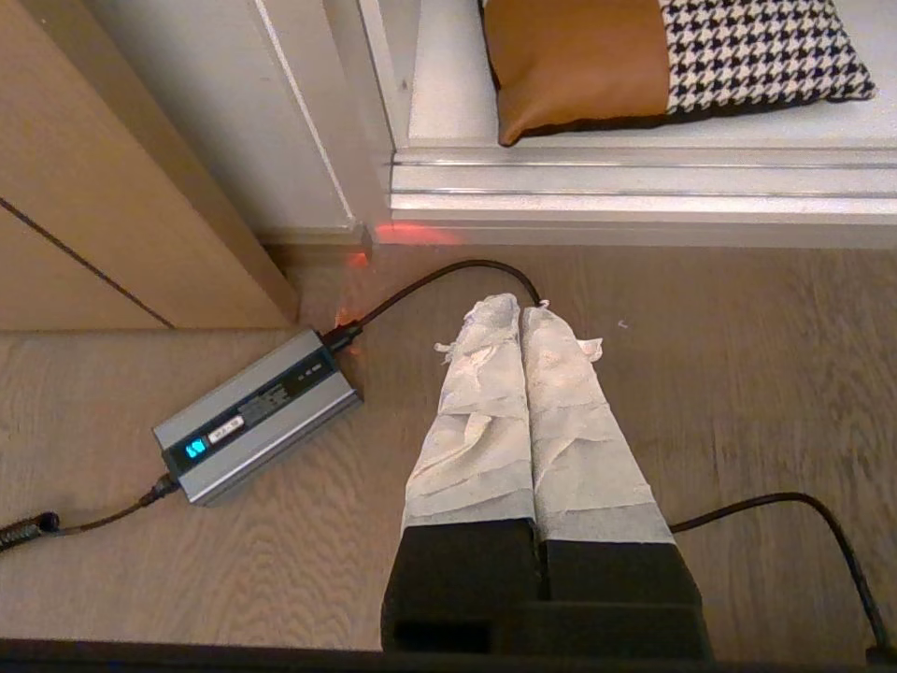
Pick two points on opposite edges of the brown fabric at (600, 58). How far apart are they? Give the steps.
Physical size: about 19.0 cm
Edges: (493, 73), (666, 49)
Size in the image = sqrt((666 - 493)^2 + (73 - 49)^2) = 175 px
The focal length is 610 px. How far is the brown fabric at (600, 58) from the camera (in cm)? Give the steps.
Depth = focal length * physical size / size in the image = 610 * 19.0 / 175 = 66.2 cm
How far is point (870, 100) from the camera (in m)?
0.727
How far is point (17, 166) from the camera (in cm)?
44.0
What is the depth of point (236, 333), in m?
0.767
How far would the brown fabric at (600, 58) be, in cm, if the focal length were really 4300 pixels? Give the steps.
Depth = focal length * physical size / size in the image = 4300 * 19.0 / 175 = 466.9 cm
